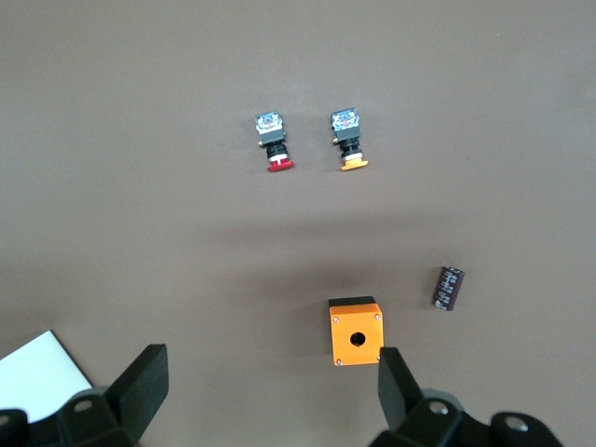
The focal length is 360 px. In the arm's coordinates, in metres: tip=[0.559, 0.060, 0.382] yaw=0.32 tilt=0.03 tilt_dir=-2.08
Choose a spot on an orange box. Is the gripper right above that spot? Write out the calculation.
Orange box: pixel (355, 317)
Where the gripper would land: (296, 229)
Gap right in the picture ≈ 0.082 m
Gap up in the picture ≈ -0.117 m
Picture right, in the arm's axes = (cos(yaw), sin(yaw)) = (cos(0.32), sin(0.32)) = (0.949, 0.315)
Picture up, in the arm's axes = (-sin(yaw), cos(yaw)) = (-0.315, 0.949)
Move = gap right · picture right + gap up · picture up = 0.082 · (0.949, 0.315) + (-0.117) · (-0.315, 0.949) = (0.115, -0.085) m
New position = tip + move = (0.559, 0.060) + (0.115, -0.085) = (0.674, -0.025) m
Length of the move = √(0.115² + (-0.085)²) = 0.143 m
Lined up (within 0.02 m)? 0.143 ≥ 0.02, so no
